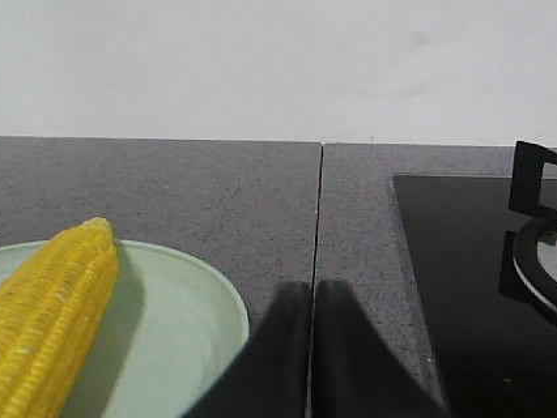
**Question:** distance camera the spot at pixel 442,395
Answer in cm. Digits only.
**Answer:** 29.3

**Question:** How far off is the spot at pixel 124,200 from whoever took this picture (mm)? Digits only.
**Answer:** 499

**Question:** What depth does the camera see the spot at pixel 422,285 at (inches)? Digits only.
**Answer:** 14.6

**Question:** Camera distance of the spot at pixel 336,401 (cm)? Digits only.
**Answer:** 8.1

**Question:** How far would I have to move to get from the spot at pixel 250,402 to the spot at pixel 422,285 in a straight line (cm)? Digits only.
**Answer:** 30.6

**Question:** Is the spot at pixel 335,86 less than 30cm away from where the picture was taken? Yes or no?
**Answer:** no

